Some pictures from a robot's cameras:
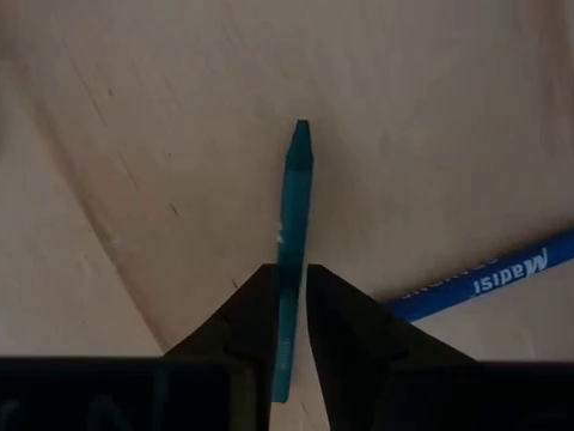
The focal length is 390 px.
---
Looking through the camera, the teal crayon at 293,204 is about 10.6 cm away.
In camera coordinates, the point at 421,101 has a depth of 10.8 cm.
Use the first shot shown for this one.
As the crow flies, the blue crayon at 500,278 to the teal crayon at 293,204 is 6.4 cm.
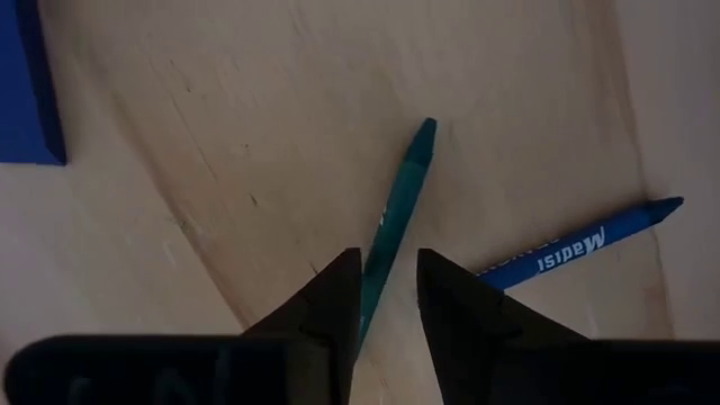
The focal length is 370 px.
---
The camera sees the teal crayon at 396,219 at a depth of 11.0 cm.
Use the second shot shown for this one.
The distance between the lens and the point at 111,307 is 11.6 cm.
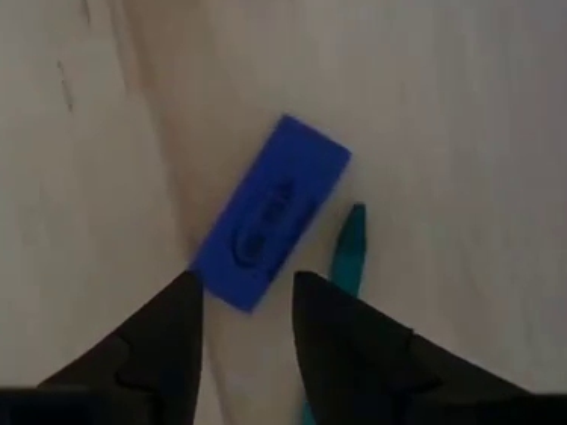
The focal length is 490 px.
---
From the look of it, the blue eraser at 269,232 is 12.8 cm from the camera.
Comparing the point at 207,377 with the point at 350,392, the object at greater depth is the point at 207,377.
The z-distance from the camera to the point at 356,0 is 12.9 cm.
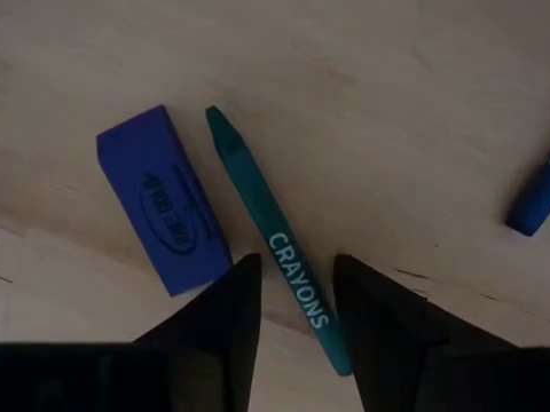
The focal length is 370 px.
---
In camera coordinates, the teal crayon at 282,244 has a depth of 10.5 cm.
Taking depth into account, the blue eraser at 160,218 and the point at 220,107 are 3.5 cm apart.
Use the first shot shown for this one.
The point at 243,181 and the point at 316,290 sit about 3.8 cm from each other.
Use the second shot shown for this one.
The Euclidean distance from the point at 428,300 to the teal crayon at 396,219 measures 2.7 cm.
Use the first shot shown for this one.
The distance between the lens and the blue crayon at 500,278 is 11.5 cm.
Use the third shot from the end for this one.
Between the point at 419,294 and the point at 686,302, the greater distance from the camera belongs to the point at 686,302.
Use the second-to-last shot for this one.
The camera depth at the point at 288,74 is 13.0 cm.
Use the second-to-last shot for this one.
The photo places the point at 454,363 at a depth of 6.9 cm.
